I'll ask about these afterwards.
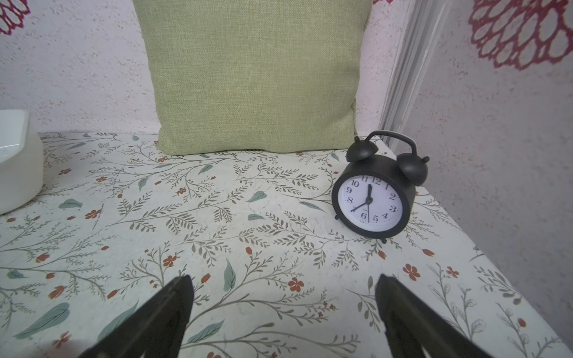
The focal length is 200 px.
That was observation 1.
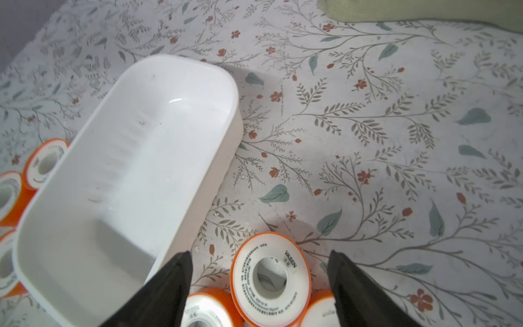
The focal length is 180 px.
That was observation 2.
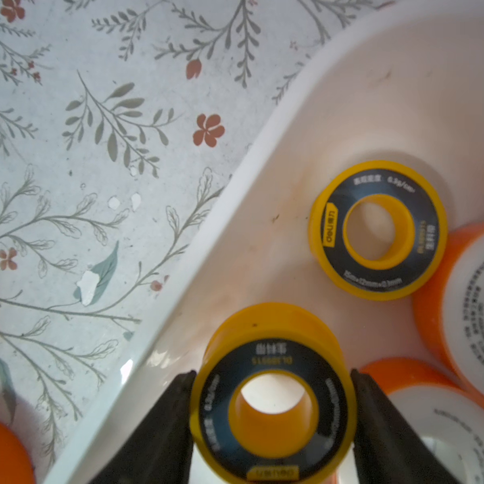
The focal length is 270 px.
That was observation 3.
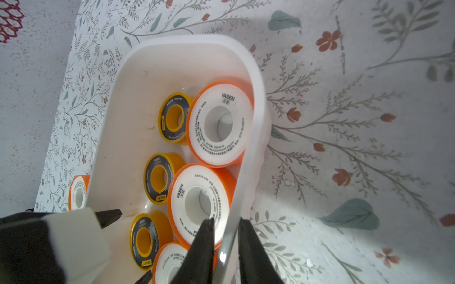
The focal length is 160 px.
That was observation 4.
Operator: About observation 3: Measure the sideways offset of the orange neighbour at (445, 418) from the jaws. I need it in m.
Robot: right by 0.066
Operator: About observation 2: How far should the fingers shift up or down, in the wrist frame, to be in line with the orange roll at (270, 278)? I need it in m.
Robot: down by 0.096
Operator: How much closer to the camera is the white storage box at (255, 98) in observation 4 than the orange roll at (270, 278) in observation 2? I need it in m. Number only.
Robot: 0.098
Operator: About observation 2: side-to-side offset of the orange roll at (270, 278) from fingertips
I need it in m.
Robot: right by 0.010
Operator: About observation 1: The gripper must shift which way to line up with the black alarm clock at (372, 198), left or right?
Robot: right
